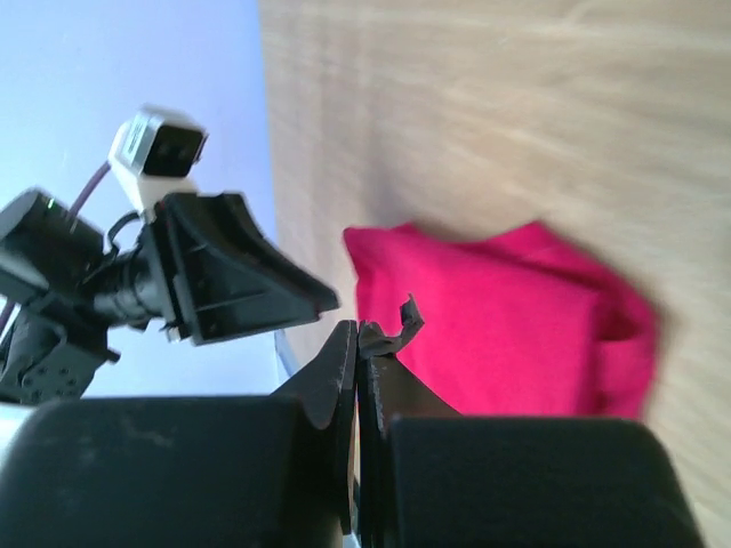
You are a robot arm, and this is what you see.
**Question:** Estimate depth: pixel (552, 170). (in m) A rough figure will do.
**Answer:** about 0.19 meters

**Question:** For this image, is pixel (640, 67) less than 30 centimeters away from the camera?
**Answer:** yes

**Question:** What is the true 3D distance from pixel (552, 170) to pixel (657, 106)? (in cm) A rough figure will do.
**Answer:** about 5 centimeters

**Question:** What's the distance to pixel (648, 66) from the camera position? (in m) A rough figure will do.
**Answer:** about 0.14 meters

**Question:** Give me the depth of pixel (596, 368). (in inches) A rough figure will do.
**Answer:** about 7 inches

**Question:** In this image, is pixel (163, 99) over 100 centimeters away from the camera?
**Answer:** no

